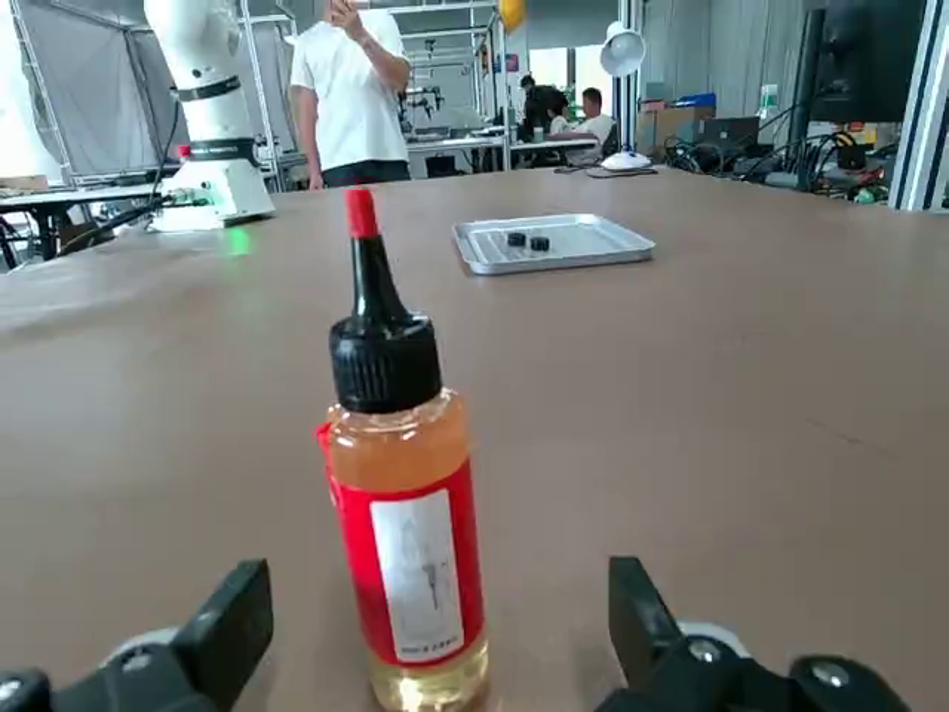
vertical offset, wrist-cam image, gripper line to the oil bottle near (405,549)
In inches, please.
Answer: Approximately 0.6 inches up.
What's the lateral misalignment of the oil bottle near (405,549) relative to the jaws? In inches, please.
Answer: Roughly 0.3 inches to the left.
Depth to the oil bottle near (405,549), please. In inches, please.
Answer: Estimated at 5.0 inches.
